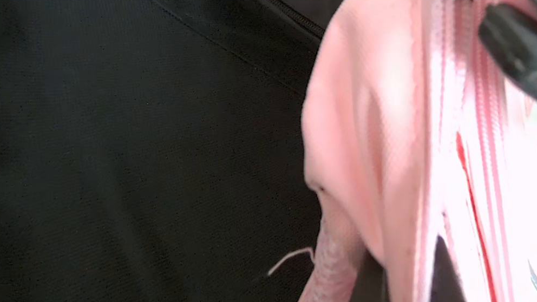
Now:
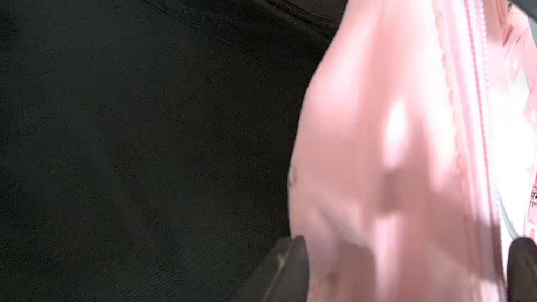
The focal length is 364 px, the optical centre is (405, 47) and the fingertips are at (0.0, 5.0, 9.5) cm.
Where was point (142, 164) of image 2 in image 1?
[150, 194]
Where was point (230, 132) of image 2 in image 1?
[246, 161]
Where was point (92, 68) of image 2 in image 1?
[103, 81]
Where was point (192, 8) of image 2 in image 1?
[214, 23]
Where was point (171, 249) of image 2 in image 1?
[180, 299]
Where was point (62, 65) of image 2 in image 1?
[70, 75]
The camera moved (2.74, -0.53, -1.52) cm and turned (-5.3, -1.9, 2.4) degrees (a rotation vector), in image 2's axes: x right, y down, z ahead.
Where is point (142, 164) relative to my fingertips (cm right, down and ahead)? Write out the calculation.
Match in image 1: (150, 194)
Lens distortion: small
With the camera's turn undone = (150, 194) rotated by (5.3, 1.9, -2.4) degrees = (181, 163)
Parallax in x = 181 - 142 = 39 px
Pixels from centre = 181 - 405 = -224 px
Depth = (focal length * move right - pixels from centre * move ahead) / parallax = (364 * 2.74 - (-224) * (-1.52)) / 39 = (997.36 - 340.48) / 39 = 656.88 / 39 = 16.8 cm
Right of the camera ~ -12.2 cm
Down from the camera ~ 5.0 cm
From the fingertips = (right, down, depth) - fingertips = (-12.2, 5.0, 16.8) - (0.0, 5.0, 9.5) = (-12.2, 0.0, 7.3) cm
Would the fingertips close on that exact spot? no
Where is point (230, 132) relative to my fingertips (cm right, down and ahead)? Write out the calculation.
Match in image 1: (246, 161)
Lens distortion: small
With the camera's turn undone = (246, 161) rotated by (5.3, 1.9, -2.4) degrees = (268, 130)
Parallax in x = 268 - 230 = 38 px
Pixels from centre = 268 - 405 = -137 px
Depth = (focal length * move right - pixels from centre * move ahead) / parallax = (364 * 2.74 - (-137) * (-1.52)) / 38 = (997.36 - 208.24) / 38 = 789.12 / 38 = 20.8 cm
Right of the camera ~ -10.0 cm
Down from the camera ~ 4.6 cm
From the fingertips = (right, down, depth) - fingertips = (-10.0, 4.6, 20.8) - (0.0, 5.0, 9.5) = (-10.0, -0.4, 11.3) cm
Would the fingertips close on that exact spot? no
